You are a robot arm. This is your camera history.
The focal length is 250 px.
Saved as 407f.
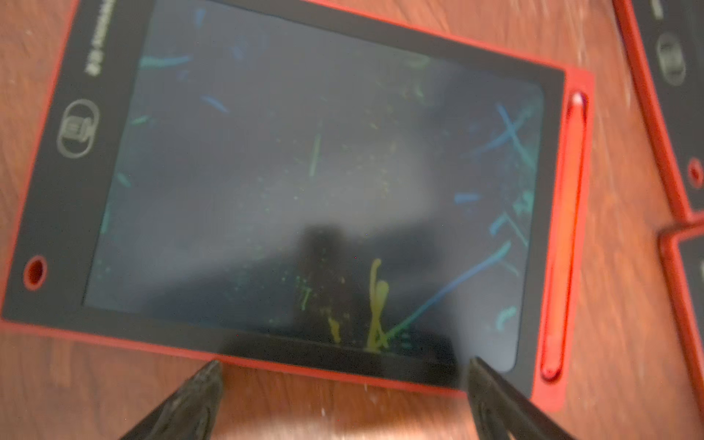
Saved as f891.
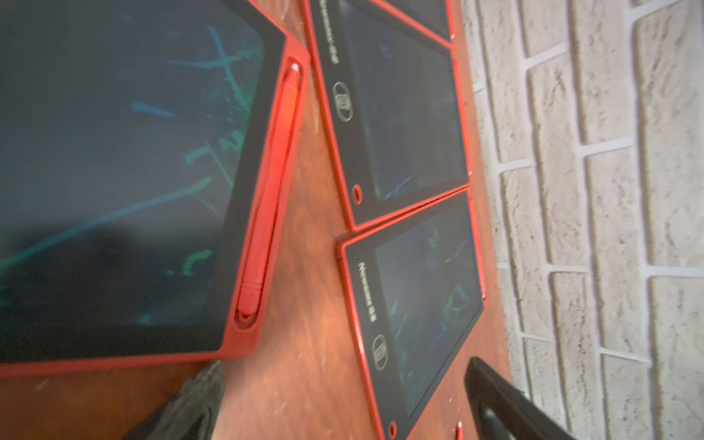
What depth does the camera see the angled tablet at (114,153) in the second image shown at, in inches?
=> 3 inches.
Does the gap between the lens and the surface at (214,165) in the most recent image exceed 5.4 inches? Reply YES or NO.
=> NO.
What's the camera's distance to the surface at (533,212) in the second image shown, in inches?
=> 13 inches.
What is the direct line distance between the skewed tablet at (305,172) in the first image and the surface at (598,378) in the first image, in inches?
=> 6 inches.
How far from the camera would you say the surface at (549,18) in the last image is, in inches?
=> 11 inches.
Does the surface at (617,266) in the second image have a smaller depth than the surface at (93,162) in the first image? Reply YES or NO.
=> NO.
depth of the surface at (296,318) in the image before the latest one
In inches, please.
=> 4 inches.
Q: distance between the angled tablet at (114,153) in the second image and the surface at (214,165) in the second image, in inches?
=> 1 inch.
